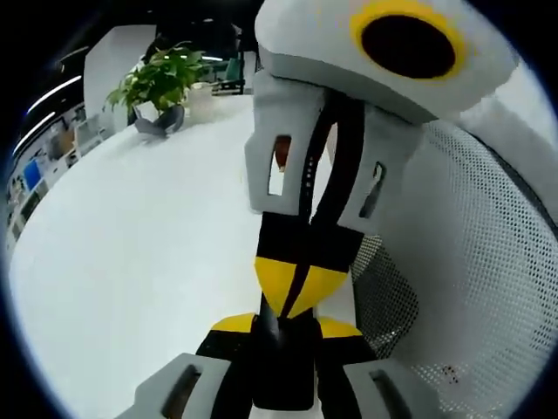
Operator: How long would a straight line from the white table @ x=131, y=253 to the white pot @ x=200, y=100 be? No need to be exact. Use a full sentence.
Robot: Measured in 3D, the distance from the white table @ x=131, y=253 to the white pot @ x=200, y=100 is 52 cm.
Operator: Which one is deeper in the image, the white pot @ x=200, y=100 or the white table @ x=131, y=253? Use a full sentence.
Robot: Seen from the camera, of the white table @ x=131, y=253 and the white pot @ x=200, y=100 the further one is the white pot.
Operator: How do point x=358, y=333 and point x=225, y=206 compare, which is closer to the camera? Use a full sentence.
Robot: When point x=358, y=333 and point x=225, y=206 are compared by distance to the camera, the closer is point x=358, y=333.
